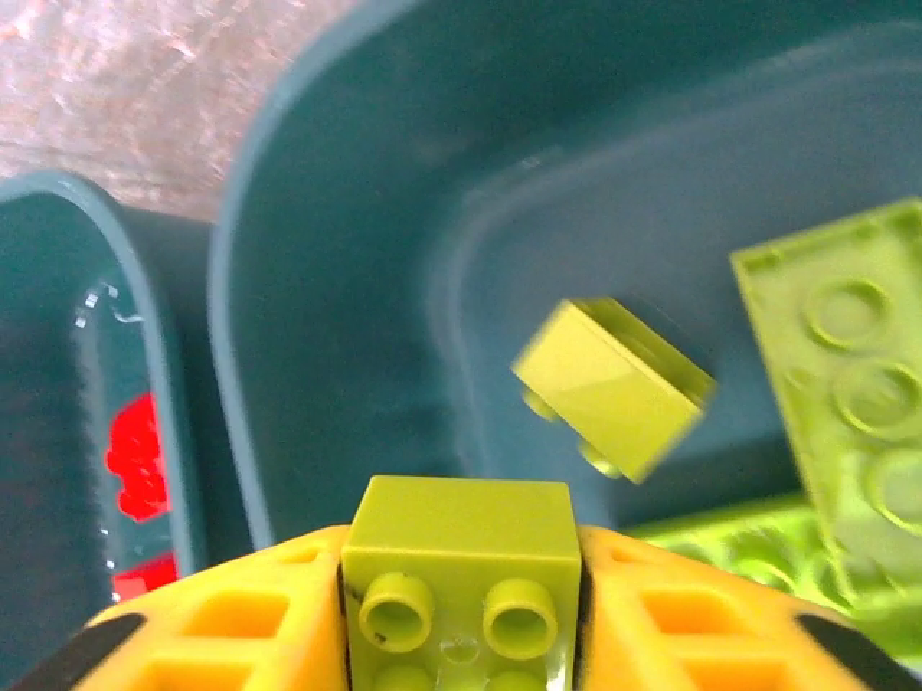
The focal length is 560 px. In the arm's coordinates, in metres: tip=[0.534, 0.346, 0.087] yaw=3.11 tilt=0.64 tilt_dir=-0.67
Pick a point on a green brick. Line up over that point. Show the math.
Green brick: at (461, 542)
Where the gripper would land: (469, 552)
Offset right in the image ≈ 0.008 m
Offset up in the image ≈ 0.009 m
Image right, in the arm's axes = (cos(yaw), sin(yaw)) = (cos(3.11), sin(3.11)) = (-1.000, 0.032)
Image up, in the arm's axes = (-sin(yaw), cos(yaw)) = (-0.032, -1.000)
Move = offset right * image right + offset up * image up = 0.008 * (-1.000, 0.032) + 0.009 * (-0.032, -1.000) = (-0.008, -0.009) m
Target = tip + move = (0.534, 0.346) + (-0.008, -0.009) = (0.526, 0.337) m
Distance to move = sqrt((-0.008)^2 + (-0.009)^2) = 0.012 m
Already lined up (within 0.02 m)? 0.012 < 0.02, so yes
